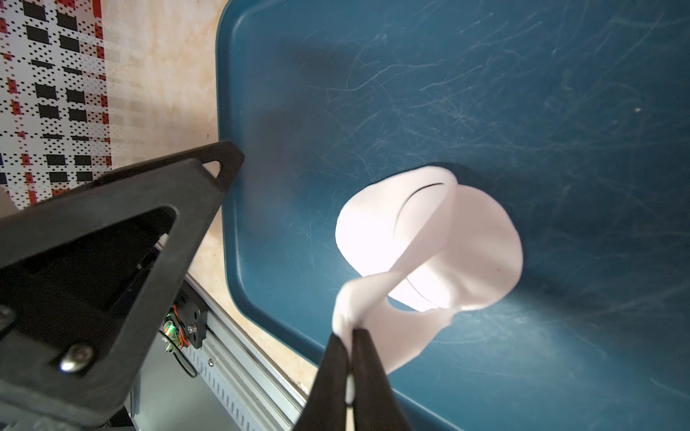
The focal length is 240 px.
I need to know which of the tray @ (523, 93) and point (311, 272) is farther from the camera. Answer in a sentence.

Out of the tray @ (523, 93) and point (311, 272), the one further from the camera is point (311, 272).

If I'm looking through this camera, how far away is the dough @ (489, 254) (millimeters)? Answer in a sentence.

The distance from the camera to the dough @ (489, 254) is 121 millimeters.

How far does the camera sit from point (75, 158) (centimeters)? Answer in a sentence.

From where the picture was taken, point (75, 158) is about 44.3 centimeters away.

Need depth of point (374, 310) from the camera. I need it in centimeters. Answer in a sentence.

Point (374, 310) has a depth from the camera of 9.9 centimeters.

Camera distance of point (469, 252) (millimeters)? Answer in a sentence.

Point (469, 252) sits 126 millimeters from the camera.

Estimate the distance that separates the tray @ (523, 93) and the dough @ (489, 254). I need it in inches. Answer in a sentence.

The estimated distance from the dough @ (489, 254) to the tray @ (523, 93) is 2.8 inches.

